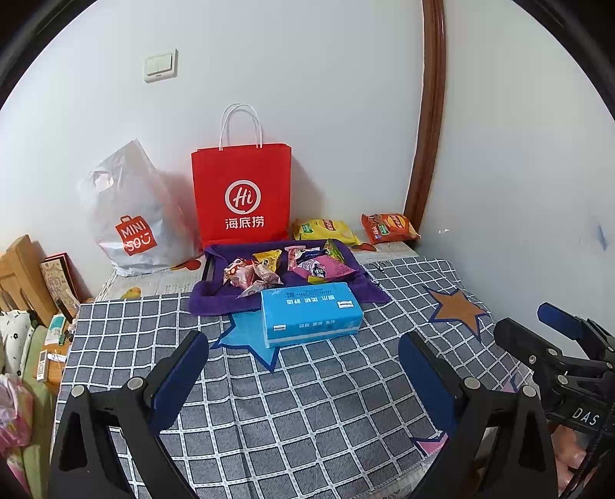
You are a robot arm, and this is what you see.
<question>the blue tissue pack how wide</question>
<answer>0.093 meters</answer>
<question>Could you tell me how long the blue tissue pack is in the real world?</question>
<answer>It measures roughly 0.156 meters.</answer>
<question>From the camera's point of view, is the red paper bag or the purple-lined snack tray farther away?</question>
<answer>The red paper bag, by depth.</answer>
